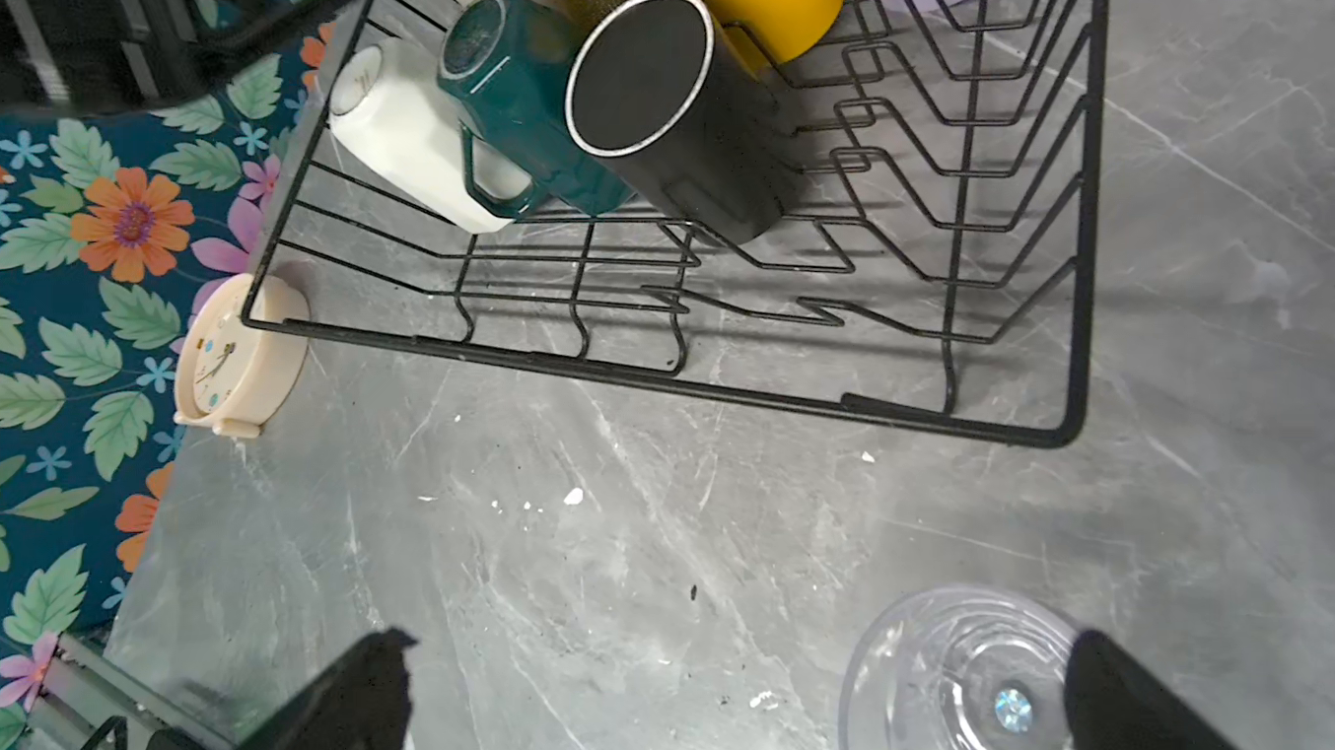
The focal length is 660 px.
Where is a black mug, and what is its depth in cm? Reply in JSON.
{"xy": [667, 106], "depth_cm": 27.5}
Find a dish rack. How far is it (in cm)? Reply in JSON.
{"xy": [903, 308], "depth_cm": 33.0}
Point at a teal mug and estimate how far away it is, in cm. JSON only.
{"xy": [509, 49], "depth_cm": 32.1}
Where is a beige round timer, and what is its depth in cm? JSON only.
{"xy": [240, 366], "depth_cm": 54.8}
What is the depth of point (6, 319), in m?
0.577
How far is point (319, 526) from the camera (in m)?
0.485
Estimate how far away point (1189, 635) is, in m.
0.241
